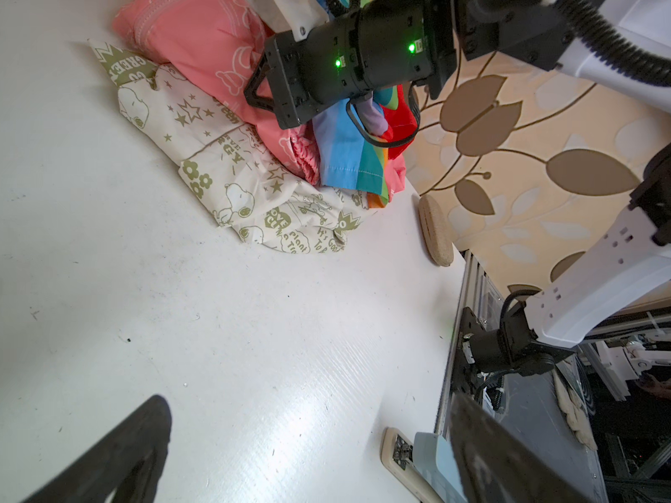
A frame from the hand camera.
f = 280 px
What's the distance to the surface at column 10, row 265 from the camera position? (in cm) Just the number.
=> 17.3
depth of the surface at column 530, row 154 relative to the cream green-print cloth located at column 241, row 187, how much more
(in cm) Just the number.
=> 36.3
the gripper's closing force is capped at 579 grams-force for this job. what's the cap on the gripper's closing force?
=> it's capped at 579 grams-force.
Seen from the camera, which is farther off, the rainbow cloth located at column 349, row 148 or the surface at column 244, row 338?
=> rainbow cloth located at column 349, row 148
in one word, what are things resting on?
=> table
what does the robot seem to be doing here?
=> handling a pile of cloths
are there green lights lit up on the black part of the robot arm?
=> yes, there are green lights glowing on it.
